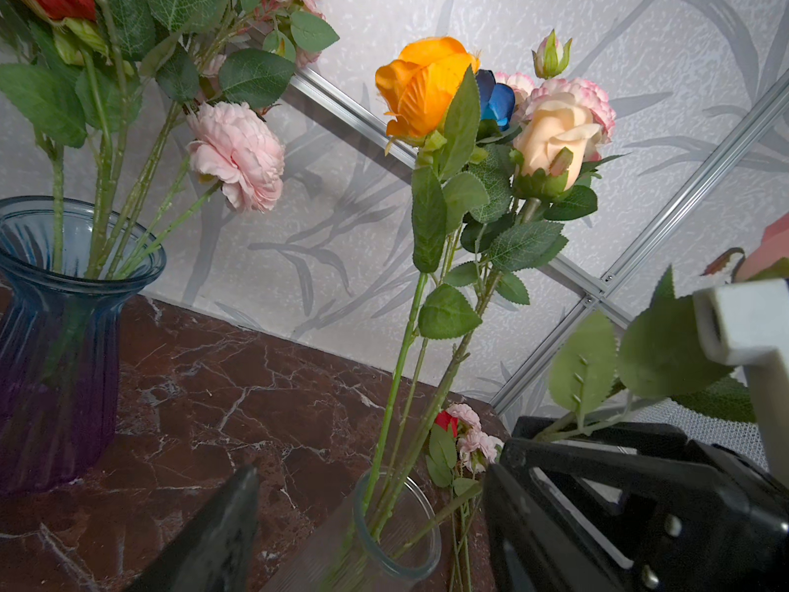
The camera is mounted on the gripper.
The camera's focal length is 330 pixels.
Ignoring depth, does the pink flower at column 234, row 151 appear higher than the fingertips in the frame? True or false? True.
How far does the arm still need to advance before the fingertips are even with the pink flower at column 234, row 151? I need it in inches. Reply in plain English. I'd say 7.3 inches.
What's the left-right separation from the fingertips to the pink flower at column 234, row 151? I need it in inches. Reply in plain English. 3.5 inches to the left, more or less.
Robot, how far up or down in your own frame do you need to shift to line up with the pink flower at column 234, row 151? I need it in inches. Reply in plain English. 2.7 inches up in the wrist view.
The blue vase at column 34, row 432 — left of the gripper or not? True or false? true
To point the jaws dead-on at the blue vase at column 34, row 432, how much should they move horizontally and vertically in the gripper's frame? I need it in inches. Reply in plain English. Shift 10.2 inches to the left and 4.6 inches down.
